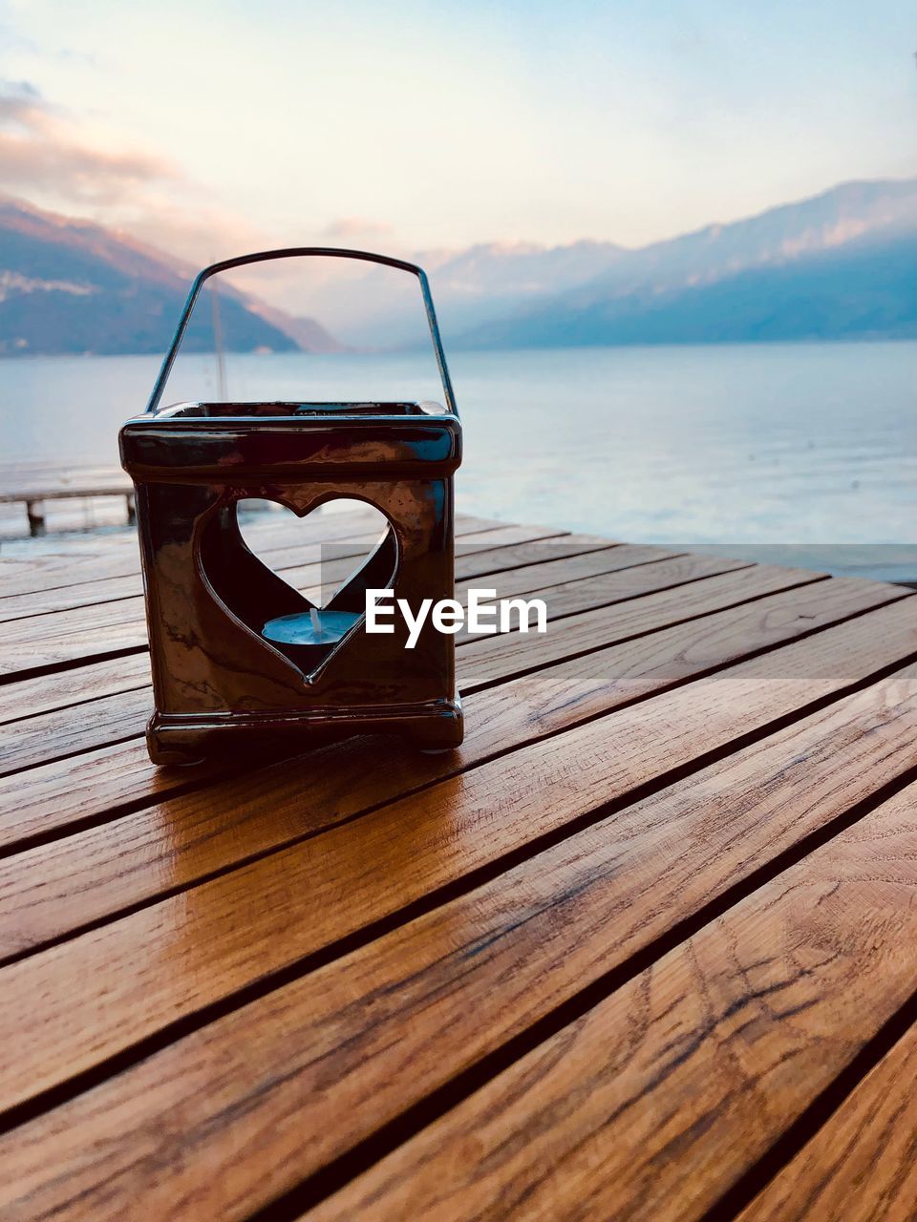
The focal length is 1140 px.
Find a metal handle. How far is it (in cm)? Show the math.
Pixel: (298, 253)
Endpoints: (183, 309), (431, 305)
Size in the image = √((431 - 183)² + (309 - 305)²) = 248 px
True size ≈ 8.7 cm
Depth = focal length · true size / size in the image = 1140 · 8.7 / 248 = 40.0 cm
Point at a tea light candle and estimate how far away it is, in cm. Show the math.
Pixel: (309, 627)
Endpoints: (262, 632), (358, 619)
Size in the image = √((358 - 262)² + (632 - 619)²) = 97 px
True size ≈ 3.6 cm
Depth = focal length · true size / size in the image = 1140 · 3.6 / 97 = 42.3 cm
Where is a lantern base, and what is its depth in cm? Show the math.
Pixel: (296, 729)
Endpoints: (147, 740), (462, 720)
Size in the image = √((462 - 147)² + (740 - 720)²) = 316 px
True size ≈ 10.4 cm
Depth = focal length · true size / size in the image = 1140 · 10.4 / 316 = 37.5 cm
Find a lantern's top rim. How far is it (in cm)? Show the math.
Pixel: (292, 412)
Endpoints: (126, 422), (446, 410)
Size in the image = √((446 - 126)² + (422 - 410)²) = 320 px
True size ≈ 11.8 cm
Depth = focal length · true size / size in the image = 1140 · 11.8 / 320 = 42.0 cm
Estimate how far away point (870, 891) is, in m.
0.321
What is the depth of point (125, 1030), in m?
0.273
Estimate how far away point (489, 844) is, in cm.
34.0
